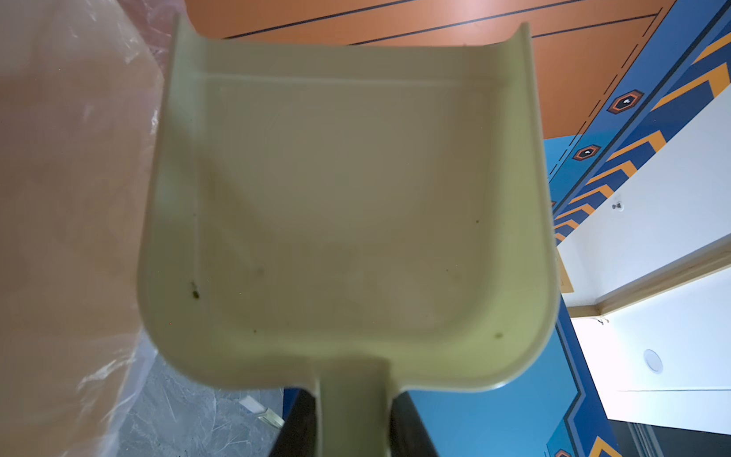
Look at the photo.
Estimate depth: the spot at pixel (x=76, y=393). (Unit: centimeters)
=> 11cm
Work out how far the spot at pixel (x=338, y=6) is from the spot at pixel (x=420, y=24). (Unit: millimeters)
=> 105mm
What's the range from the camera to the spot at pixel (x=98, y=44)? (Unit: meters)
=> 0.13m
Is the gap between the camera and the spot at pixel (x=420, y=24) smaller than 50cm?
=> yes
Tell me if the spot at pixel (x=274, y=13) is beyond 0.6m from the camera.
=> no
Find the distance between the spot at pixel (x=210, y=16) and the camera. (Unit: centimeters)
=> 33cm
